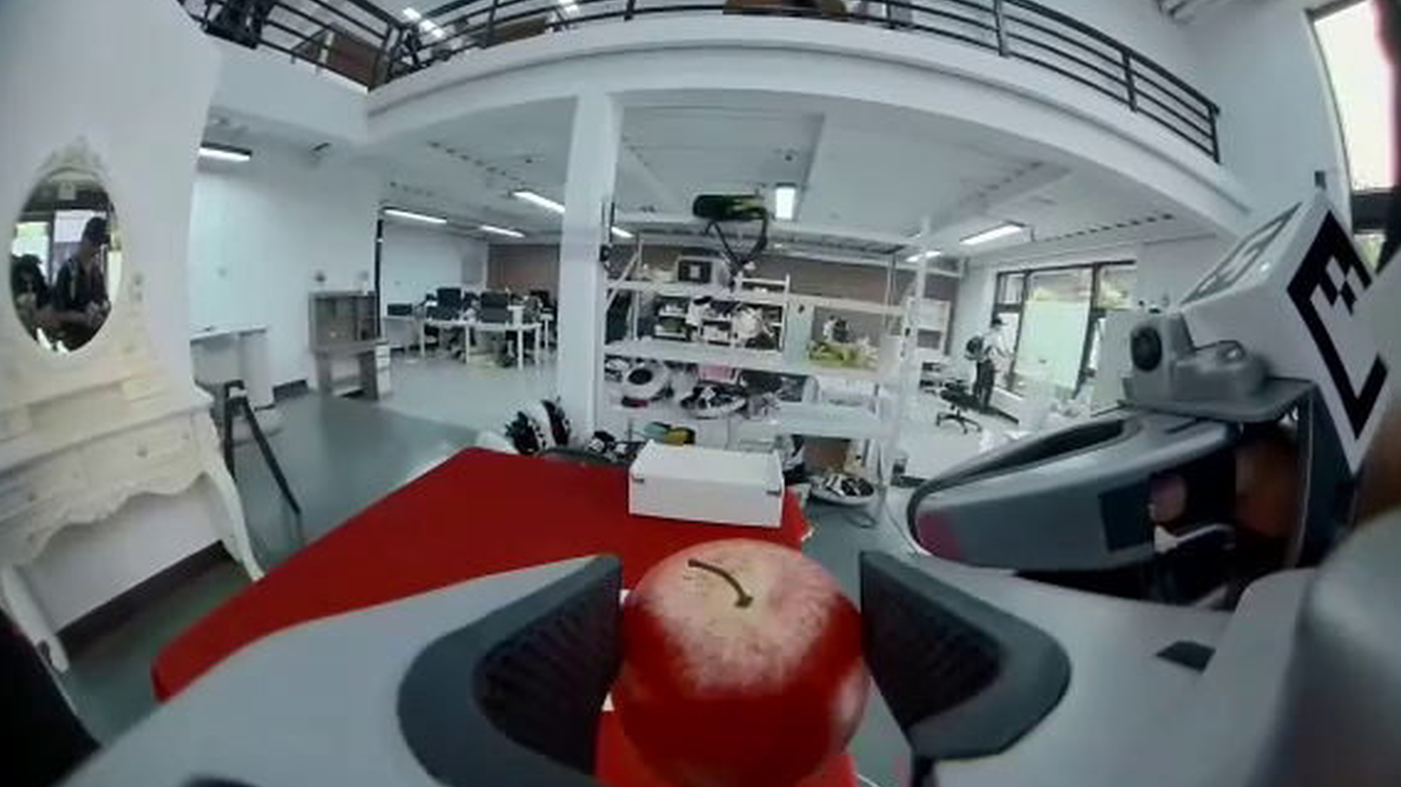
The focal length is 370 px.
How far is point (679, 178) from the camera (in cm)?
432.2
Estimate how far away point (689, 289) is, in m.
2.221
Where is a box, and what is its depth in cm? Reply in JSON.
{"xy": [684, 482], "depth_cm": 56.7}
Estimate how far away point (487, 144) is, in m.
3.050
